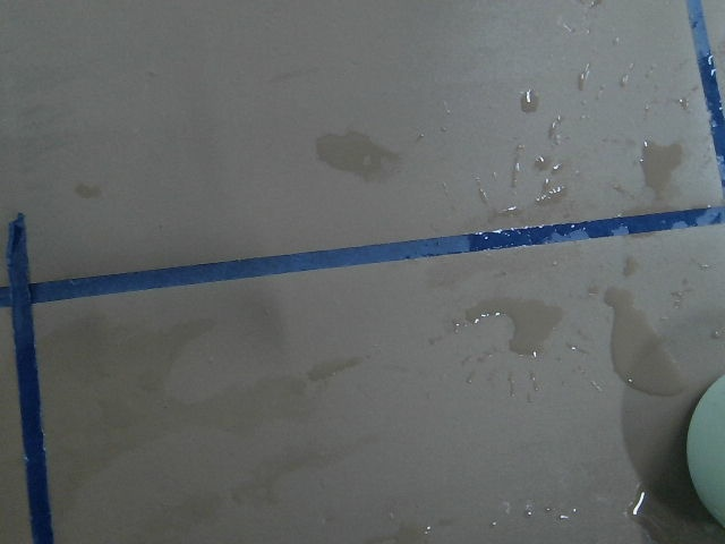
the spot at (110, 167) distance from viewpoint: 276 mm
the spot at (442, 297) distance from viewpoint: 288 mm
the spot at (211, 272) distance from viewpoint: 277 mm
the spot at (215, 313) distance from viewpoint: 276 mm
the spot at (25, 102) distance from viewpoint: 274 mm
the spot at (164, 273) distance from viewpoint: 275 mm
